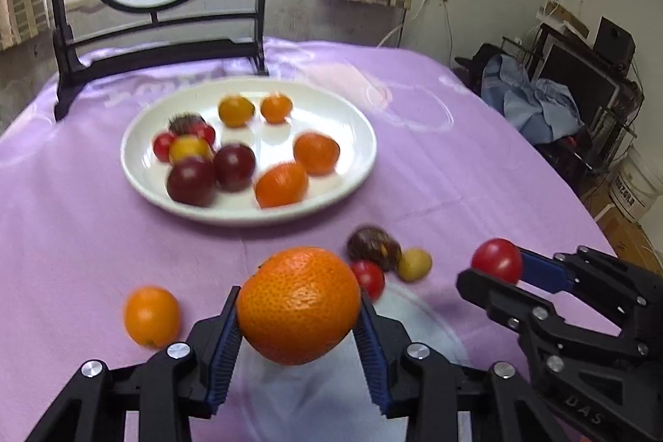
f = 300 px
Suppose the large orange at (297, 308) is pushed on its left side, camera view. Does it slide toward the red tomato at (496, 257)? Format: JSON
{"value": "yes"}
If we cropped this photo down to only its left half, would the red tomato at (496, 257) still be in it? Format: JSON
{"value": "no"}
